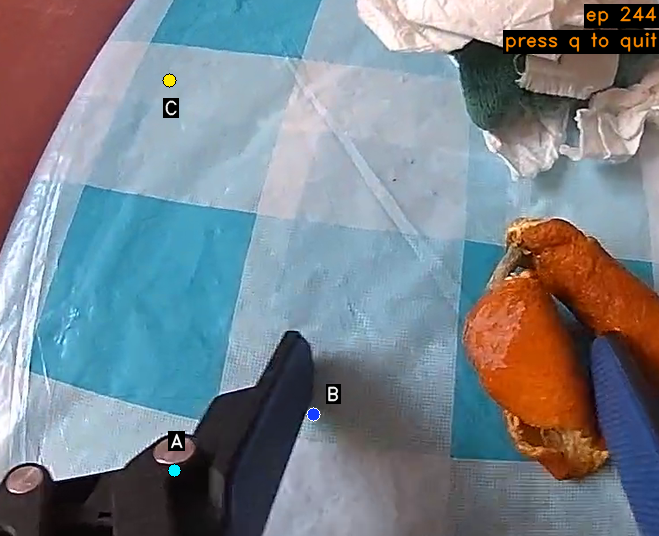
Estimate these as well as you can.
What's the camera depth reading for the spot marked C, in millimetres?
167 millimetres
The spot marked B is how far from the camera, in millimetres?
126 millimetres
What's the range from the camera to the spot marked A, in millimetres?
78 millimetres
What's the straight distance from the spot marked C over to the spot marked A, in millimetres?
130 millimetres
